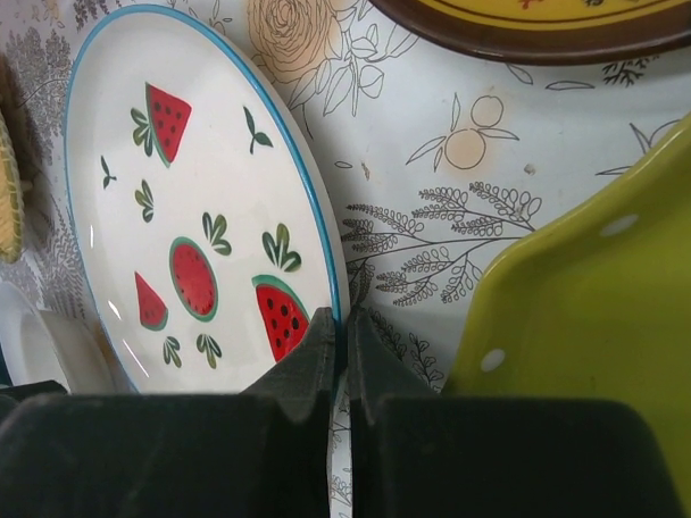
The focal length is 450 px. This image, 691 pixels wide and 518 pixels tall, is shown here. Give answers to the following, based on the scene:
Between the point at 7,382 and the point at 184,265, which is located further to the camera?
the point at 7,382

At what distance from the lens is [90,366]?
1.064ft

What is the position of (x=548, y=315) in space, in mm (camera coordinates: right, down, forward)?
(47, 13, 104)

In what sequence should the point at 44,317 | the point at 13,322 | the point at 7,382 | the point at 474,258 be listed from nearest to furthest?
the point at 474,258 < the point at 44,317 < the point at 13,322 < the point at 7,382

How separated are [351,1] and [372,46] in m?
0.015

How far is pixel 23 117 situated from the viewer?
0.331m

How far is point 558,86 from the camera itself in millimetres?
101

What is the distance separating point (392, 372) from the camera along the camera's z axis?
91 mm

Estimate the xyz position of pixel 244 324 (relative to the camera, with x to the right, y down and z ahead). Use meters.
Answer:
(-0.044, 0.029, 0.196)

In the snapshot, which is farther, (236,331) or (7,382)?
(7,382)

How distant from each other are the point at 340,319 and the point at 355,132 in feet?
0.191

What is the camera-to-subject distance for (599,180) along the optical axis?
0.100 m

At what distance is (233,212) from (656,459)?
16.8 centimetres

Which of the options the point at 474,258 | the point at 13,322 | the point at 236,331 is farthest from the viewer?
the point at 13,322

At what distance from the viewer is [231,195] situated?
17.9 cm

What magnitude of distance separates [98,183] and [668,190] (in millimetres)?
266

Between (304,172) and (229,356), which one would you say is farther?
(229,356)

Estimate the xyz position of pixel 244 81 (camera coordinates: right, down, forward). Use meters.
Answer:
(-0.035, -0.062, 0.156)

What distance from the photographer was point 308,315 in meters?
0.163

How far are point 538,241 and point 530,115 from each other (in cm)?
3.5

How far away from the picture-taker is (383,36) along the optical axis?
0.412ft

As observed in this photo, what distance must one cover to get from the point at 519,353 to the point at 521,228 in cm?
3.2

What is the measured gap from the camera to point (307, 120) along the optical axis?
0.152 metres
